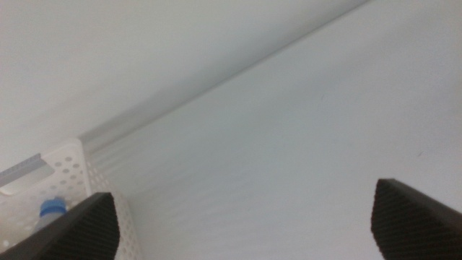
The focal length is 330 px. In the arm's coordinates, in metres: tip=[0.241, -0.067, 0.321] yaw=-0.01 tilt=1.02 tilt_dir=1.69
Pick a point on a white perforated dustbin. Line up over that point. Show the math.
White perforated dustbin: pixel (73, 170)
Where the gripper would land: below the picture
Error right in the picture ≈ -0.283 m
Error up in the picture ≈ 0.186 m
Picture right, in the arm's axes = (cos(yaw), sin(yaw)) = (cos(-0.01), sin(-0.01)) = (1.000, -0.010)
Picture up, in the arm's axes = (-sin(yaw), cos(yaw)) = (0.010, 1.000)
Move = error right × picture right + error up × picture up = -0.283 × (1.000, -0.010) + 0.186 × (0.010, 1.000) = (-0.281, 0.189) m
Goal = tip + move = (0.241, -0.067) + (-0.281, 0.189) = (-0.040, 0.122) m
Distance to move = √((-0.281)² + 0.189²) = 0.339 m
Lined up already (within 0.02 m)? 0.339 ≥ 0.02, so no
